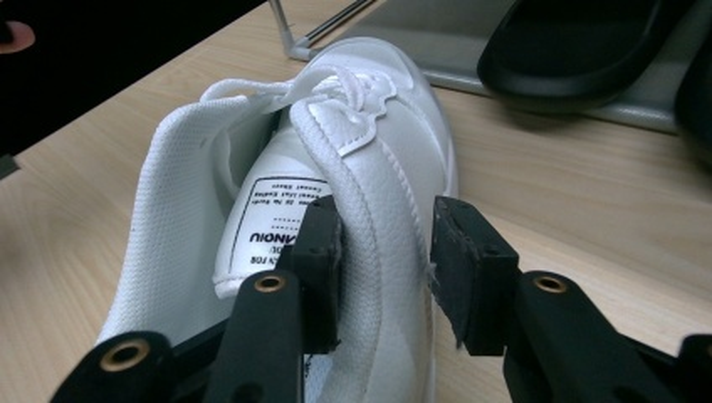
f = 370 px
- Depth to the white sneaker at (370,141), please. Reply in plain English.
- The distance between the lens and the white sneaker at (370,141) is 11.4 centimetres.
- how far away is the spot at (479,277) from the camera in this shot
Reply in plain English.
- The distance from the camera to the spot at (479,277) is 7.3 centimetres.
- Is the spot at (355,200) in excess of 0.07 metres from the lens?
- yes
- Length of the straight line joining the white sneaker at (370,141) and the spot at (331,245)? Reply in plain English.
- The actual distance between the white sneaker at (370,141) and the spot at (331,245) is close to 4.7 centimetres.
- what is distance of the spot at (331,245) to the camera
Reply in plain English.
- From the lens, the spot at (331,245) is about 7.8 centimetres away.
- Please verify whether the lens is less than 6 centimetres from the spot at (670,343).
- no
